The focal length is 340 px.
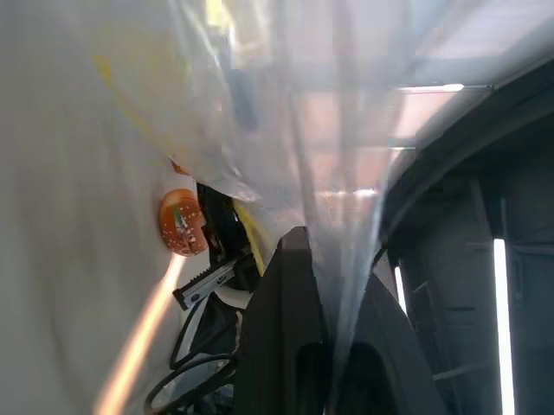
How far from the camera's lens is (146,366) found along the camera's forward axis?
26.9 cm

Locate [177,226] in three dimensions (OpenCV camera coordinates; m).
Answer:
(-0.098, 0.017, 0.333)

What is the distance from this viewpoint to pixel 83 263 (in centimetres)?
19.5

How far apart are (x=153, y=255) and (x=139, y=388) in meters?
0.107

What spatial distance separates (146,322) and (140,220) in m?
0.084

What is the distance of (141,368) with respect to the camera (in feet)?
0.855

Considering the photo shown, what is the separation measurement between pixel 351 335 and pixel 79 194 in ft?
0.618

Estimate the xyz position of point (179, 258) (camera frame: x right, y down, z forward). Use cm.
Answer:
(-10.7, 5.4, 37.2)

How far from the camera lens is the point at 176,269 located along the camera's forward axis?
0.360m

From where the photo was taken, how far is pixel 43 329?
16.0 cm

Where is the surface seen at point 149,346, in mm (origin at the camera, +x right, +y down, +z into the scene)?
(-105, 112, 277)

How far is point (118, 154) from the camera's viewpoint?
0.247 m

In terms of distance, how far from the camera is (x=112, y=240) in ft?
0.758

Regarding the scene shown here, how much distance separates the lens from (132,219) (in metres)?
0.266

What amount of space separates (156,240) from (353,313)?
28.2 cm

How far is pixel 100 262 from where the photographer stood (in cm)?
21.3
